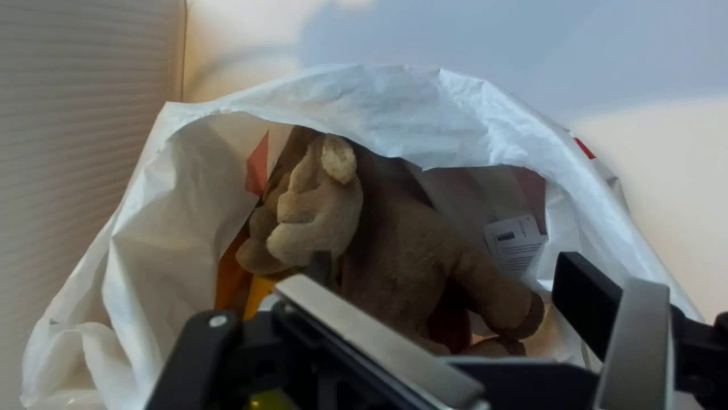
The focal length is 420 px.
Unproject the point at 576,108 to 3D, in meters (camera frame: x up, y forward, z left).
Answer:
(0.059, 0.247, -0.125)

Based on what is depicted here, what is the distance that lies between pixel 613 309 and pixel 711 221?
0.182 m

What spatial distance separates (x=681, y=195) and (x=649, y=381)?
220 mm

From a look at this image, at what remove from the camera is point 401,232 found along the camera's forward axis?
0.644 feet

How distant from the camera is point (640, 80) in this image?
0.238 metres

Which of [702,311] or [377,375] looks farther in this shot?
[702,311]

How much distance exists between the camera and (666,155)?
245 mm

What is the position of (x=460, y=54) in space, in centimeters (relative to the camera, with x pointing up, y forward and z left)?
(9.3, 25.4, -5.7)

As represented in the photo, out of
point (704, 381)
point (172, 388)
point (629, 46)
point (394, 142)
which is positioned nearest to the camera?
point (172, 388)

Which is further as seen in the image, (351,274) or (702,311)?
(702,311)

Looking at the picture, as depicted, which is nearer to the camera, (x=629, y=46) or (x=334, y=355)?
(x=334, y=355)

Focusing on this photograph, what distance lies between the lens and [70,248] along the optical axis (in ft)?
0.770

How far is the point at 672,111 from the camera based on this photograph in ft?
0.781

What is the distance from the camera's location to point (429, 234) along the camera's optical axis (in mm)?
196

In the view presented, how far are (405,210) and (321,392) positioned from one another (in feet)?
0.380

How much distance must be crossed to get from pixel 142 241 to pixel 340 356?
0.143 meters

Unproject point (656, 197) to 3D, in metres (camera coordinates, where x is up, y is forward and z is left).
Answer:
(0.006, 0.252, -0.175)

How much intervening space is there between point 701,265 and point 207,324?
291 mm

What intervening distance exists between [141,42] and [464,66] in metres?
0.196

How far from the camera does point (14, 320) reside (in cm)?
21.1

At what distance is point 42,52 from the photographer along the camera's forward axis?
0.194 metres

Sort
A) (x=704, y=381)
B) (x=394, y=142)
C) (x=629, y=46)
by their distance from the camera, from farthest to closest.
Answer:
(x=629, y=46)
(x=394, y=142)
(x=704, y=381)

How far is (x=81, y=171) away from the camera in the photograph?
0.752 ft
